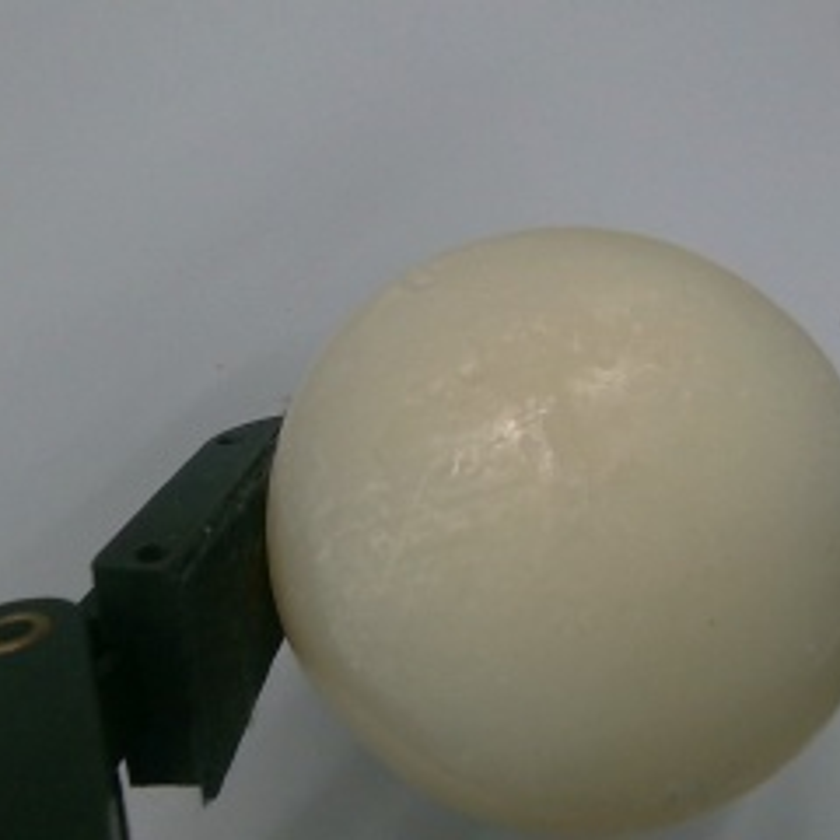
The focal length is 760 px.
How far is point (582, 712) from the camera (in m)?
0.065
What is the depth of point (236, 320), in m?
0.158
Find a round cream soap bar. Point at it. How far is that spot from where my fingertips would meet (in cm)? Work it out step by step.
Where the fingertips would meet: pixel (545, 463), depth ≈ 11.2 cm
Round cream soap bar: pixel (582, 505), depth ≈ 6.7 cm
Forward = object depth − fingertip depth = 6.7 − 11.2 = -4.5 cm
Right of the fingertips ≈ -0.1 cm
Down from the fingertips ≈ 0.1 cm
Straight-line distance = √(forward² + right² + down²) = √((-4.5)² + (-0.1)² + 0.1²) = 4.5 cm
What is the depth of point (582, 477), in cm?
6.8
